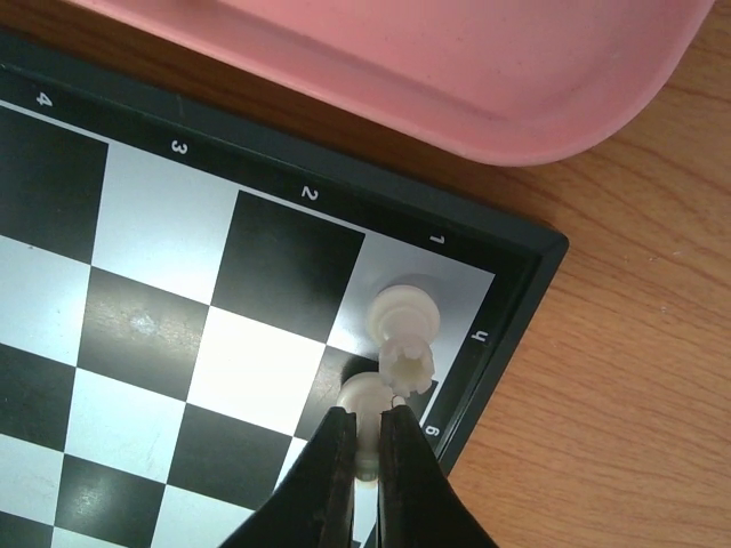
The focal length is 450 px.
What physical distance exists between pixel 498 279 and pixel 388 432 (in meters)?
0.050

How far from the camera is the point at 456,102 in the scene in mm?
109

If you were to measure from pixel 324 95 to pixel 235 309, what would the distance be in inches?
2.25

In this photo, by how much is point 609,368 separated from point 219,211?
120 millimetres

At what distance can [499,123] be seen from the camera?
0.108 meters

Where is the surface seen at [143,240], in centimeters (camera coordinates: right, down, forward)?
(-5.5, -0.8, 11.0)

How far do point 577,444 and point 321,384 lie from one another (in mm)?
88

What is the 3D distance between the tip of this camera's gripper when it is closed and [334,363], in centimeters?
2.8

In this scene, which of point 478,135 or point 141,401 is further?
point 141,401

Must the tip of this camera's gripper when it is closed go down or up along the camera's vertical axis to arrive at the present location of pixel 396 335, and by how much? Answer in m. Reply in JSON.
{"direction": "up", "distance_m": 0.020}

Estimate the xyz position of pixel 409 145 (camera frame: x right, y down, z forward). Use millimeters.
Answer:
(11, -33, 115)

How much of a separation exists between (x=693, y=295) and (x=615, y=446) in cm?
5.5

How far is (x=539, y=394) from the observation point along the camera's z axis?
0.139 meters

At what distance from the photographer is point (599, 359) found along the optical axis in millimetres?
134

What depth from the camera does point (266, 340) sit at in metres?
0.118

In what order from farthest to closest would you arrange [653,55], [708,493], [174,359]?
[708,493]
[174,359]
[653,55]

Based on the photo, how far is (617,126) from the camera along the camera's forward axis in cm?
9.7

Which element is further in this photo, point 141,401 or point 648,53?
point 141,401

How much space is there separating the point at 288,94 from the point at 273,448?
9.8cm

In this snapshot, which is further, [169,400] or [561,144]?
[169,400]

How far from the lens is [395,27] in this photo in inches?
4.08

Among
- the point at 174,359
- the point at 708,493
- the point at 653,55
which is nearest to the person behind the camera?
the point at 653,55

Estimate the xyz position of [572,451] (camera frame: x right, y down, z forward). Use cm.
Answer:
(6.8, 5.8, 14.5)

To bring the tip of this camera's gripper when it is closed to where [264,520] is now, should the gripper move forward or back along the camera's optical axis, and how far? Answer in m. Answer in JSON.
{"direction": "back", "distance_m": 0.043}

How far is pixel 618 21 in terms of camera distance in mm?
101

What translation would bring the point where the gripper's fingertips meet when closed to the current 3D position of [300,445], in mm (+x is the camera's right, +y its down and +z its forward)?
(-20, 16, 33)

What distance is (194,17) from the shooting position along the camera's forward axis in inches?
3.89
